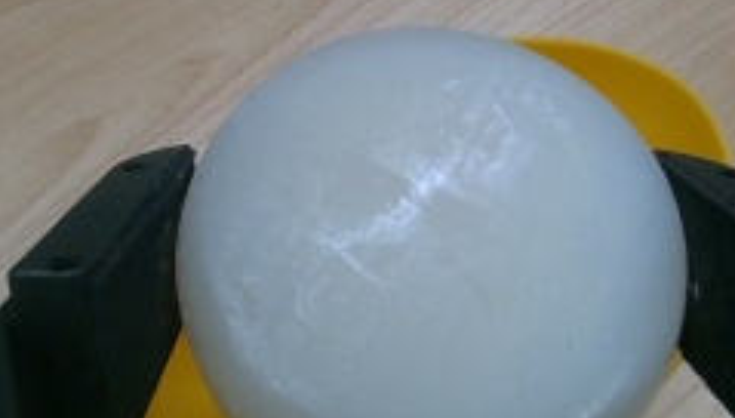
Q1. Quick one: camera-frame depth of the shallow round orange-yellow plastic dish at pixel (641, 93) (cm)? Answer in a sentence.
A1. It's 13.2 cm away.

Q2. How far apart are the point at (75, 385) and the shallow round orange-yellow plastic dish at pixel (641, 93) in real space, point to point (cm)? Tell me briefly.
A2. About 11.3 cm apart.

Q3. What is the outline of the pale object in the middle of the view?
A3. Its visible outline is rounded, close to a circle.

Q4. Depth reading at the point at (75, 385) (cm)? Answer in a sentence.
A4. It's 6.9 cm away.

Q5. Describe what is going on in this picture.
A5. Two black gripper fingers are on either side of a smooth, whitish object with shiny streaks on its surface. Behind it is something made of yellow material, and below everything is a light surface with a wood-grain look.

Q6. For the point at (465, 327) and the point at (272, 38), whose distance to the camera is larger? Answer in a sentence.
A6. The point at (272, 38) sits farther back.

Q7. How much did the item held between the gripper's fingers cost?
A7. I can't tell what it cost from the photo.

